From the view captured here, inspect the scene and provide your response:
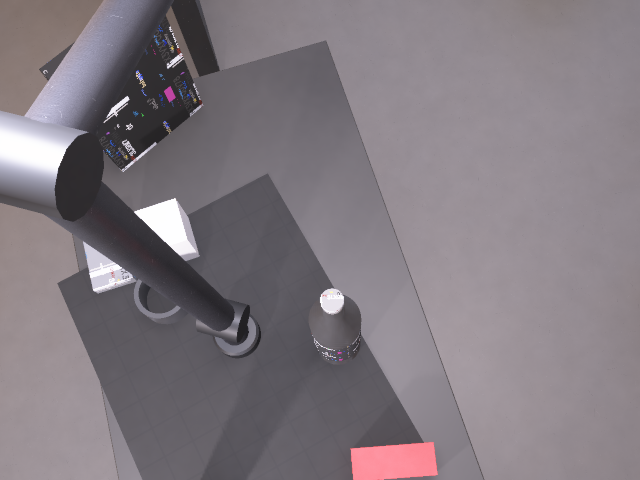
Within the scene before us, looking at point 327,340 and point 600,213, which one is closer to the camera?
point 327,340

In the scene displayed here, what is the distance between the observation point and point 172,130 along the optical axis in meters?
1.30

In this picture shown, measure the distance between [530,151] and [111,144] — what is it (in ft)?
4.65

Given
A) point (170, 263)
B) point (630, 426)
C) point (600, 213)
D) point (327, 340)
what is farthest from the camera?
point (600, 213)

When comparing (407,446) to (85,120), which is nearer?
(85,120)

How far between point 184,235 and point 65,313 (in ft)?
3.63

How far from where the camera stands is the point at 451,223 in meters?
2.09

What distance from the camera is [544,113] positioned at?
7.201 ft

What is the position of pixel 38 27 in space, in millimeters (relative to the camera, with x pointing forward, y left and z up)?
(2406, 997, 753)

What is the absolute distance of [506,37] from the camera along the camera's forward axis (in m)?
2.29

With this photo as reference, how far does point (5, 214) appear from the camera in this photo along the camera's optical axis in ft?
7.14

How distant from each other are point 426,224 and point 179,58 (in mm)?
1127

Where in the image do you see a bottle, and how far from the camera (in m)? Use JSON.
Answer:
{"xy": [336, 327], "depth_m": 0.930}

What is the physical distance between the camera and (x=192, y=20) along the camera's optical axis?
195.9 centimetres

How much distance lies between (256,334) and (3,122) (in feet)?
2.44

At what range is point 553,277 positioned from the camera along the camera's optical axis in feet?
6.62

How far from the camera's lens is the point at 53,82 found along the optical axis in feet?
1.52

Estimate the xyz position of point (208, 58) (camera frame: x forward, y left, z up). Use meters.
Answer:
(2.142, 0.352, 0.572)
